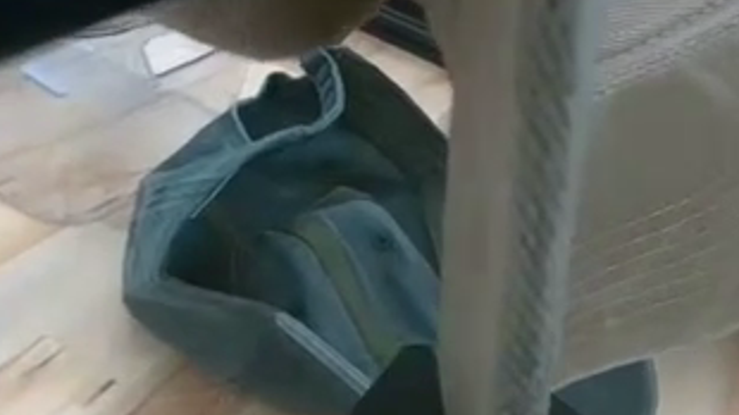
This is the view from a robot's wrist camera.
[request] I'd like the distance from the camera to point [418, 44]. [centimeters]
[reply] Estimated at 63 centimeters.
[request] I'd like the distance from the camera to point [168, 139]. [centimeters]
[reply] Estimated at 46 centimeters.
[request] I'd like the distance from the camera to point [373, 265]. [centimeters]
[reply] Estimated at 37 centimeters.
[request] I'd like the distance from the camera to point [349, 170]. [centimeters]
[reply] Estimated at 43 centimeters.
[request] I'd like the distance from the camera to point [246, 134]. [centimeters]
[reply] Estimated at 36 centimeters.
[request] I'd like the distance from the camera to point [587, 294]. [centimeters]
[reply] Estimated at 9 centimeters.
